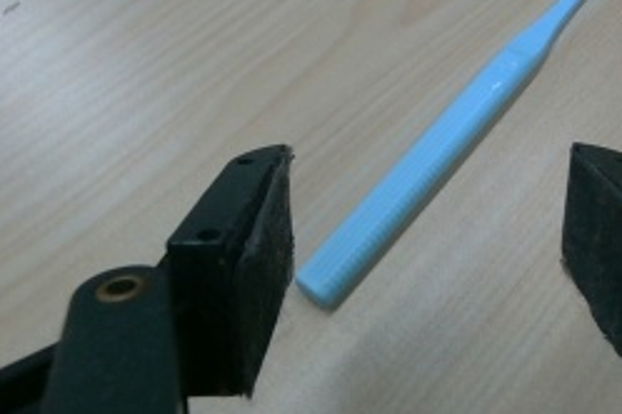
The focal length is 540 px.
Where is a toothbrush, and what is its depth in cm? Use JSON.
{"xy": [458, 128], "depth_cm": 16.8}
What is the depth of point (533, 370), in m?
0.127
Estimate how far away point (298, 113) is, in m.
0.183
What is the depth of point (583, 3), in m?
0.203
